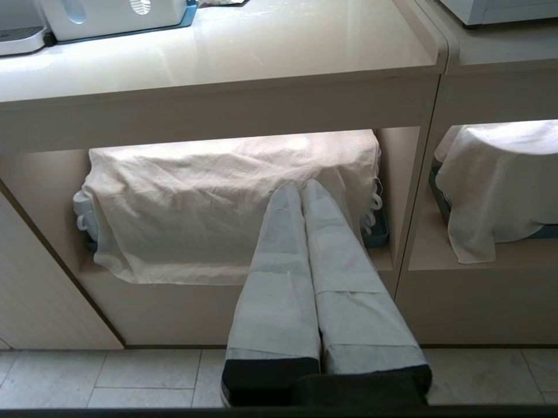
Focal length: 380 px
From where the picture was taken, the spot at pixel [193, 56] is about 27.0 inches away.
Along the camera's viewing axis, the spot at pixel [510, 146] is 32.2 inches out.
In this image, the depth of the spot at pixel [514, 154] is roughly 31.9 inches.
The image puts the spot at pixel [502, 46] at a depth of 23.3 inches.
The spot at pixel [315, 155] has a depth from the camera of 35.3 inches.
Seen from the camera, the spot at pixel [109, 341] lies at a depth of 46.9 inches.
The spot at pixel [426, 36] sits 23.4 inches from the camera.
